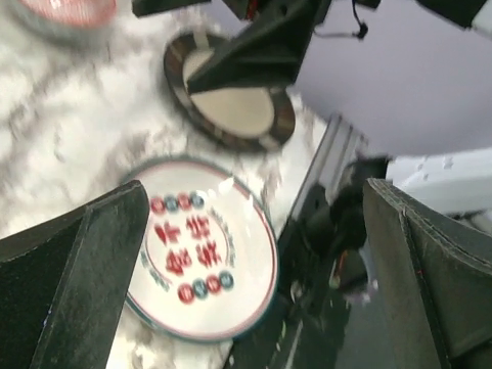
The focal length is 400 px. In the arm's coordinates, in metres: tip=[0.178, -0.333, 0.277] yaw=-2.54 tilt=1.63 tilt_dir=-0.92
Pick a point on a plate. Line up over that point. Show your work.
Plate: at (203, 286)
Going straight down, the gripper lands at: (60, 360)
Offset right in the image ≈ 0.110 m
Offset up in the image ≈ 0.086 m
Image right, in the arm's axes = (cos(yaw), sin(yaw)) = (cos(-2.54), sin(-2.54)) = (-0.824, -0.566)
Image up, in the arm's axes = (-sin(yaw), cos(yaw)) = (0.566, -0.824)
Move = offset right * image right + offset up * image up = 0.110 * (-0.824, -0.566) + 0.086 * (0.566, -0.824) = (-0.042, -0.133) m
Target = tip + move = (0.178, -0.333) + (-0.042, -0.133) = (0.136, -0.466) m
Distance to move = sqrt((-0.042)^2 + (-0.133)^2) = 0.139 m
Lined up before the move (within 0.02 m)? 0.139 >= 0.02, so no
